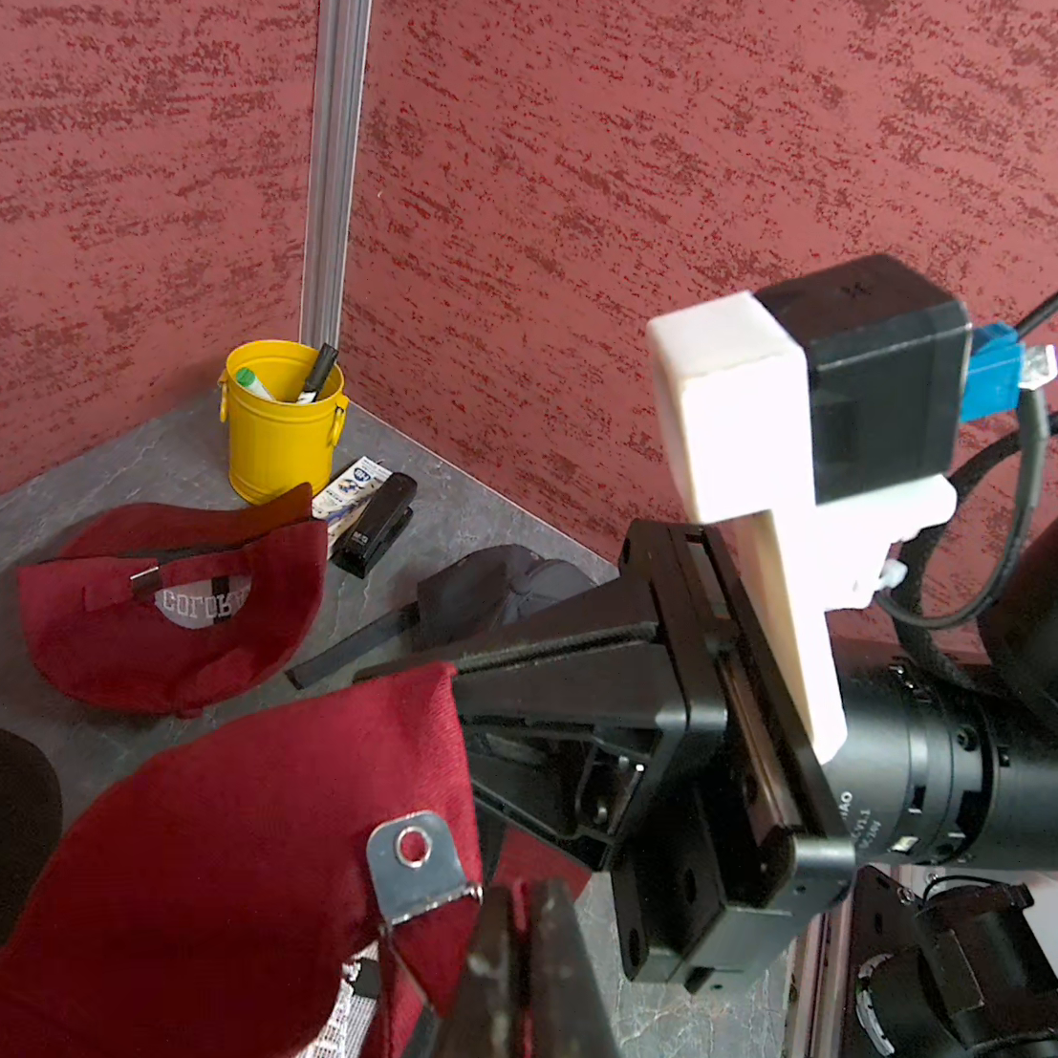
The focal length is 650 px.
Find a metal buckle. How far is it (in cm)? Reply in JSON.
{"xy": [419, 877], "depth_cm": 12.1}
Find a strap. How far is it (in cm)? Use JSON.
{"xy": [399, 618], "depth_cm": 56.6}
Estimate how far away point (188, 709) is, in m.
0.413
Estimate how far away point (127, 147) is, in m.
0.482
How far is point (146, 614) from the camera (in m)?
0.473
